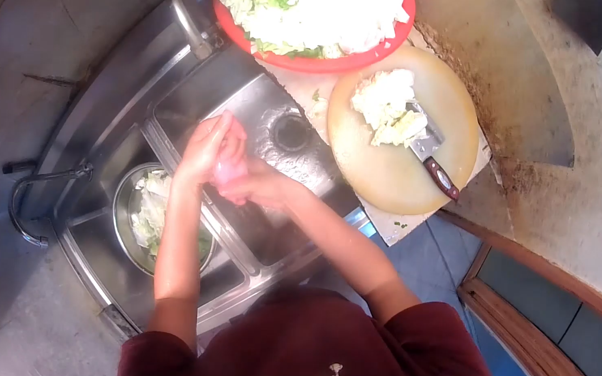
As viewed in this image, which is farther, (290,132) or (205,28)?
(290,132)

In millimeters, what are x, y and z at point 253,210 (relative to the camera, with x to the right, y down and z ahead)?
(-139, 65, 719)

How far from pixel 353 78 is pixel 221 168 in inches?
11.66

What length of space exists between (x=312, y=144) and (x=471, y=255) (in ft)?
4.430

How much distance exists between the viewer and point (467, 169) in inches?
18.03

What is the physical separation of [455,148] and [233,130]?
0.435 metres

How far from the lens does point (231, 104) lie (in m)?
0.763

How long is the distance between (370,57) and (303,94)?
0.527 feet

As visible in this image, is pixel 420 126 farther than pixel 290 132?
No

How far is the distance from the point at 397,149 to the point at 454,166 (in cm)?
14.7

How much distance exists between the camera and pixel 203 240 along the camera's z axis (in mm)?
749

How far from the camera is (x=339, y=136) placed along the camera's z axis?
446 mm

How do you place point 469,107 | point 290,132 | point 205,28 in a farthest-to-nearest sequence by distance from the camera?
1. point 290,132
2. point 469,107
3. point 205,28

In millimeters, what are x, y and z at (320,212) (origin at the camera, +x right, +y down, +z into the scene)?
(28, 35, 361)

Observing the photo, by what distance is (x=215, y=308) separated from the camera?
550 millimetres

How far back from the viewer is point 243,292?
0.541 m

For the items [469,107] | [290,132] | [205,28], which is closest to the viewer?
[205,28]

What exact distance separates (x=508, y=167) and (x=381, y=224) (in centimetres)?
34.9

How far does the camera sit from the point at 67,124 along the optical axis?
0.366m

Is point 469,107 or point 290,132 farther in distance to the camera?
point 290,132

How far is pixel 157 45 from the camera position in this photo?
1.299 feet

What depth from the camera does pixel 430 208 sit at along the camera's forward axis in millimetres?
483

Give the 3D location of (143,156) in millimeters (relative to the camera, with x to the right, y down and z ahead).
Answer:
(-476, -97, 645)
